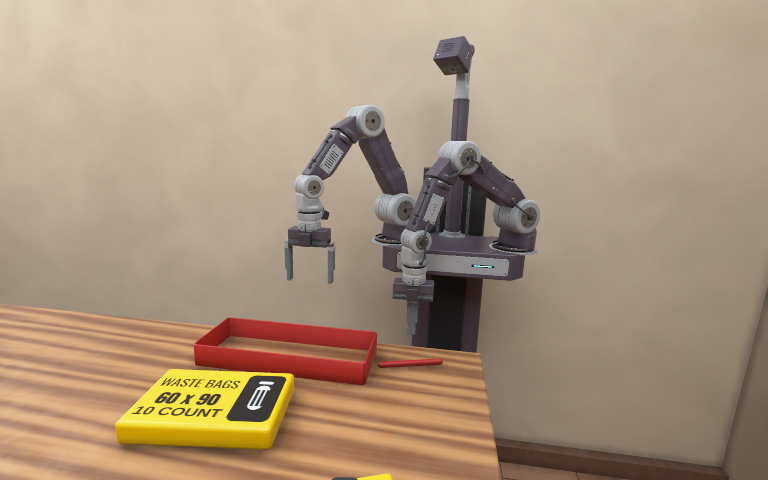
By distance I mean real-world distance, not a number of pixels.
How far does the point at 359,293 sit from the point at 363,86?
856mm

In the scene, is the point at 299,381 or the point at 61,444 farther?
the point at 299,381

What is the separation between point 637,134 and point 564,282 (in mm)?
608

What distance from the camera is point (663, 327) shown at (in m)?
1.599

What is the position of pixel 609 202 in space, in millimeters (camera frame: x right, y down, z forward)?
(856, -142, 1530)

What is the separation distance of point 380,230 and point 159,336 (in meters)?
0.879

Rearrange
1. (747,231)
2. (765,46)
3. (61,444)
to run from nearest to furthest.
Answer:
1. (61,444)
2. (765,46)
3. (747,231)

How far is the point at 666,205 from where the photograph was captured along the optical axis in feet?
4.926

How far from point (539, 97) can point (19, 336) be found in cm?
185.7

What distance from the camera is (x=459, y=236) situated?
137.3 cm

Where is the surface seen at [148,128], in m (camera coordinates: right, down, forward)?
(-1.022, -0.484, 1.750)

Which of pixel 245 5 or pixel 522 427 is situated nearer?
pixel 245 5

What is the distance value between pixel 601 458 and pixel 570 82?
1.539 m

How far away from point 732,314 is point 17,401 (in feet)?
7.380

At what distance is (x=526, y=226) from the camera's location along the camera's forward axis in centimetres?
119.9

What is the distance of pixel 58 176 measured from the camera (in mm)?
1869

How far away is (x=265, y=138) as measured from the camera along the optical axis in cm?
168.0

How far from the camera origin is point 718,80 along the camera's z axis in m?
1.391

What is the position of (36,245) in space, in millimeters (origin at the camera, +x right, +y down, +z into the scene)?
(-1698, 27, 1970)

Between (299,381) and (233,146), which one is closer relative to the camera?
(299,381)

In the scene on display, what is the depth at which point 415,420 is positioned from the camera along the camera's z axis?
2.870 ft

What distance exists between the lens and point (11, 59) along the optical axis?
1.778 metres

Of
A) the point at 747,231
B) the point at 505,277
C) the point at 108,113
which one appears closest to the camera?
the point at 505,277
